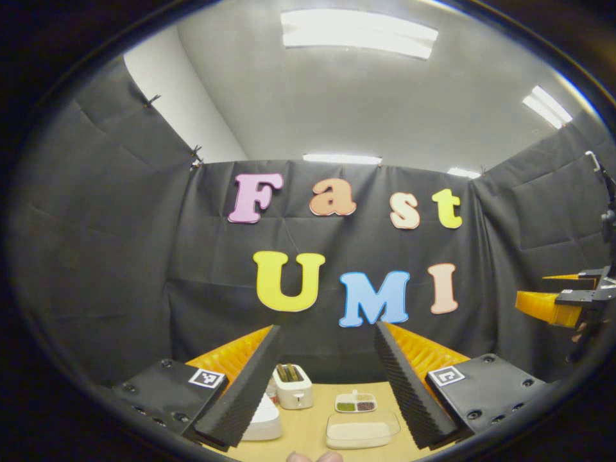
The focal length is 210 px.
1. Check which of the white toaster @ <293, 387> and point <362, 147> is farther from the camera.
point <362, 147>
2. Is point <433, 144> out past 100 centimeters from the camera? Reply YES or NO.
YES.
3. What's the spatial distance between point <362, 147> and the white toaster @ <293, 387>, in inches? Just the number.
129.2
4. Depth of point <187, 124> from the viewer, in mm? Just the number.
1725
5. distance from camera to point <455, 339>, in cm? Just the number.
76.6
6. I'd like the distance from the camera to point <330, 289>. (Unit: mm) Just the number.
967
